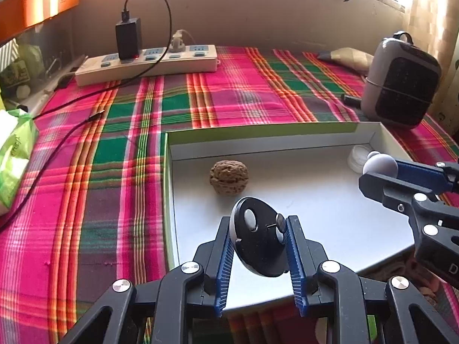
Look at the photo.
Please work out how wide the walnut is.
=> Approx. 31 millimetres
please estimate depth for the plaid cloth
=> Approx. 146 millimetres
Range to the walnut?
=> Approx. 175 millimetres
